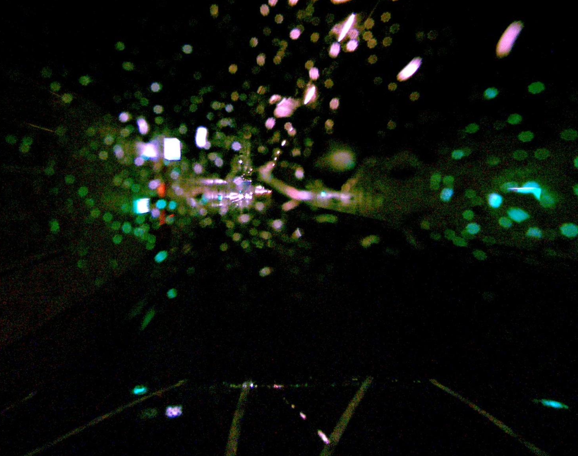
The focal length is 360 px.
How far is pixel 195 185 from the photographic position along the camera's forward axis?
16250 mm

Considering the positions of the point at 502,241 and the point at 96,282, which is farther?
the point at 502,241

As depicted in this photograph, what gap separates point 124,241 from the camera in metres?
6.83

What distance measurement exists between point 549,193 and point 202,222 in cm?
1464

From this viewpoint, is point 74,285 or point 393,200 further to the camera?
point 393,200

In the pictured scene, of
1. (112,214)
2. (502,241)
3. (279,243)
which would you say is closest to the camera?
(112,214)

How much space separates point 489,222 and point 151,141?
911 cm

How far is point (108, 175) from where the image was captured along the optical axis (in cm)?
595

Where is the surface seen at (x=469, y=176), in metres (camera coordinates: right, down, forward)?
(5.12, -1.49, 10.89)

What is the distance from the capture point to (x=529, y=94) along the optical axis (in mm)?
8413

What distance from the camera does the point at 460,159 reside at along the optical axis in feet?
37.0

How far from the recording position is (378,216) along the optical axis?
62.0ft

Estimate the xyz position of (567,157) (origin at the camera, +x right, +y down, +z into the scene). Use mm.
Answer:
(5412, -1414, 7630)

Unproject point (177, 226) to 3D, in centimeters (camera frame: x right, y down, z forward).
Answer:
(-380, -4, 1185)

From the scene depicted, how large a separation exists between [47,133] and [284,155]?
28564mm

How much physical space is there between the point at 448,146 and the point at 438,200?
6.08ft

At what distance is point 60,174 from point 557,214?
9.19 meters

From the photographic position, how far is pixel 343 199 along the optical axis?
2609 centimetres

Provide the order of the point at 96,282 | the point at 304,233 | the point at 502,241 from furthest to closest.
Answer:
the point at 304,233 → the point at 502,241 → the point at 96,282

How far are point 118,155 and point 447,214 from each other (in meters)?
10.2

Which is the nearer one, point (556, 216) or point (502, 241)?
point (556, 216)

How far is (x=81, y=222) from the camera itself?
16.5 ft

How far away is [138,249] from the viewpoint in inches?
305
